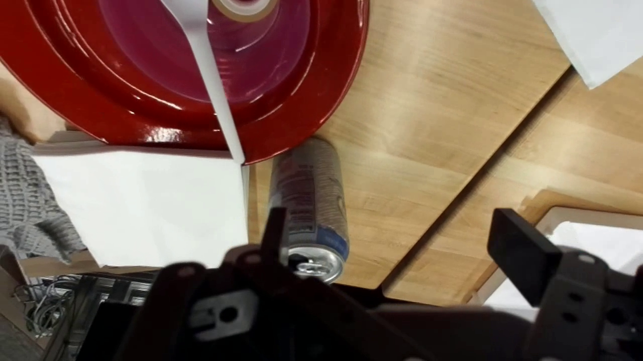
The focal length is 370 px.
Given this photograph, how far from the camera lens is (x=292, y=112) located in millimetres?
293

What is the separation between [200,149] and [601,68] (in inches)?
13.17

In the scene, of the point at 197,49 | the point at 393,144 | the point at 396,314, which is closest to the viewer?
the point at 396,314

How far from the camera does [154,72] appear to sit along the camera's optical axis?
0.29 meters

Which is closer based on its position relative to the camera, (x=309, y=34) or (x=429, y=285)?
(x=309, y=34)

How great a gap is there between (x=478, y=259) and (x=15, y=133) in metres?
0.52

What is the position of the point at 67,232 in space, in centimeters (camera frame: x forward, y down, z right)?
(38.5, 5.4, -26.5)

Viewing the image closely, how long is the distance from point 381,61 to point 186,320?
0.822 ft

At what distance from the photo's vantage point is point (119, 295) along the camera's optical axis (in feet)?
6.27

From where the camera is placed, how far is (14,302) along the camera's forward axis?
6.358 ft

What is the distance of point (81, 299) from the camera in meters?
1.82

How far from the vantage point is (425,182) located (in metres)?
0.38

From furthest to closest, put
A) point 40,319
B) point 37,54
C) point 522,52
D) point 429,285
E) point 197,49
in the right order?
1. point 40,319
2. point 429,285
3. point 522,52
4. point 37,54
5. point 197,49

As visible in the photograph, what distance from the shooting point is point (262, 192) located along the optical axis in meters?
0.39

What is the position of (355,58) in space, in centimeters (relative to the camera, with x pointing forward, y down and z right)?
(25.8, -8.5, 2.4)

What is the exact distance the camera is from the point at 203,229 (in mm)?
366

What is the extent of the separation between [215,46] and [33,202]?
0.25 meters

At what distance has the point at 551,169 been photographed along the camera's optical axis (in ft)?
1.22

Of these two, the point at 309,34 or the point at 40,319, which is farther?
the point at 40,319

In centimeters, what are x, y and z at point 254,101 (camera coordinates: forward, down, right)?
(29.6, -6.4, -5.4)

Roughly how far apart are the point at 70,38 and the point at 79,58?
1.4 cm

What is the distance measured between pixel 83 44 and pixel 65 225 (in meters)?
0.21

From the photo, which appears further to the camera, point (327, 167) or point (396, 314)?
point (327, 167)
